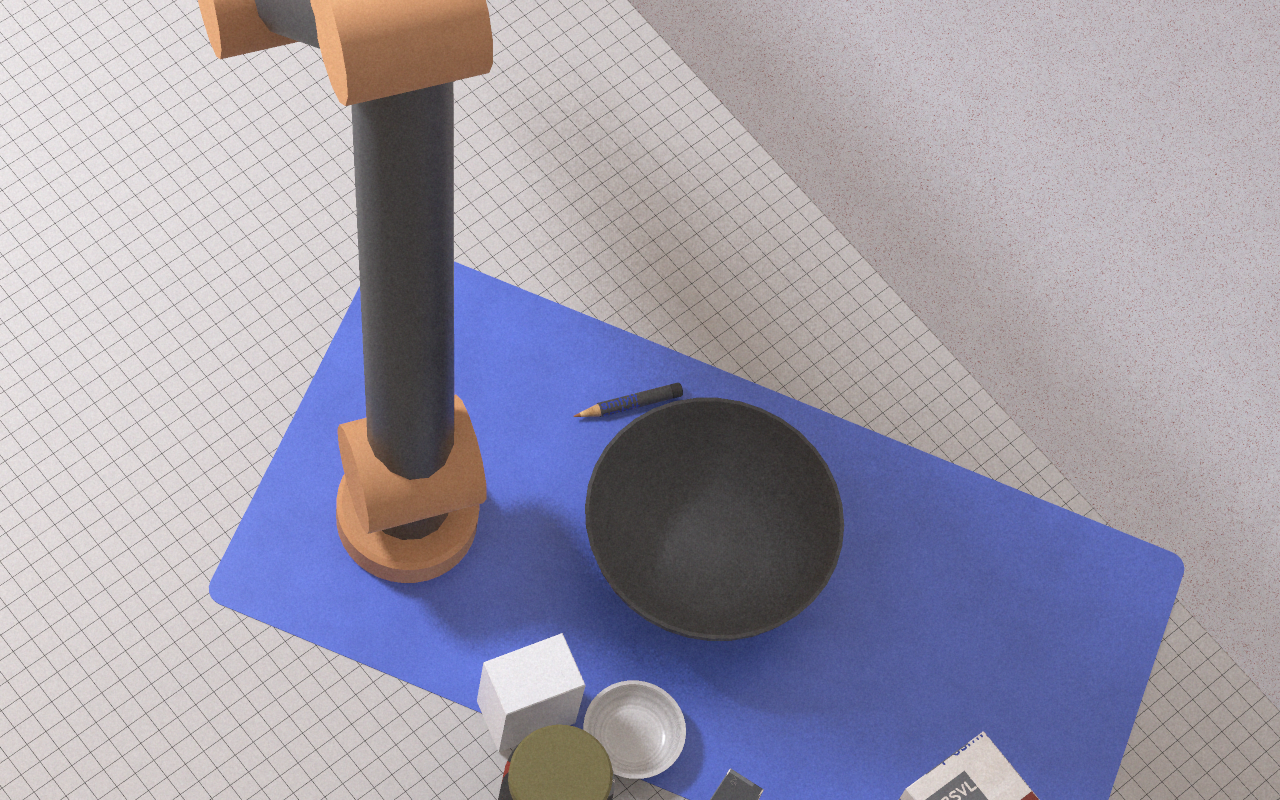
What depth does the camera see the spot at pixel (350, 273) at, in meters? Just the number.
2.27
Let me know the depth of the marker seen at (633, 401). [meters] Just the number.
2.24
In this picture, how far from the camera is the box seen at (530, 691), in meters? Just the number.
2.05
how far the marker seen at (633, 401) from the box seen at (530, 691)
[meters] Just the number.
0.29
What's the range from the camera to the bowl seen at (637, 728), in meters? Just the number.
2.13
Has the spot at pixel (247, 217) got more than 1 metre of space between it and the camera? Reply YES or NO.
YES
